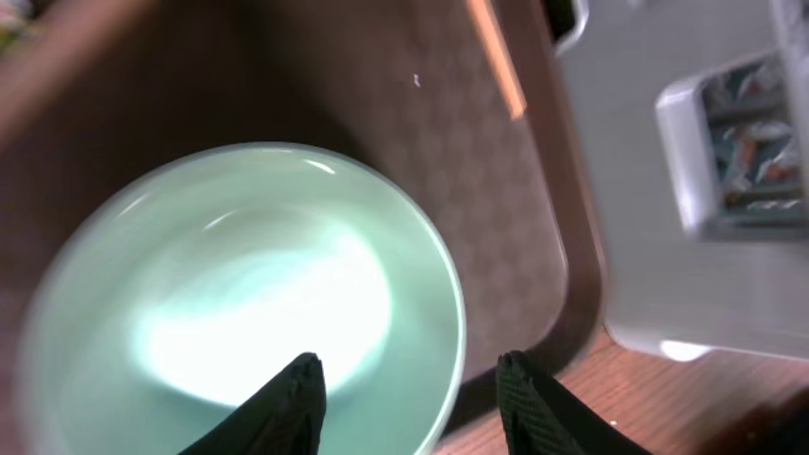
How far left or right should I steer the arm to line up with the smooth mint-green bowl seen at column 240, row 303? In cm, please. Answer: left 6.0 cm
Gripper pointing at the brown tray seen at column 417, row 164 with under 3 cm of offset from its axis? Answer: yes
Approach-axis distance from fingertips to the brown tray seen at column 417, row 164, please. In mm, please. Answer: around 110 mm
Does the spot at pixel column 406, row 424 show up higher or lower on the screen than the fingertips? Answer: lower
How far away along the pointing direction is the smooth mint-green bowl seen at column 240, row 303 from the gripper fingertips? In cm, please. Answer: around 5.2 cm
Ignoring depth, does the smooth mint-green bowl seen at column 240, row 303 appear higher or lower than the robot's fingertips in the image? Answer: higher
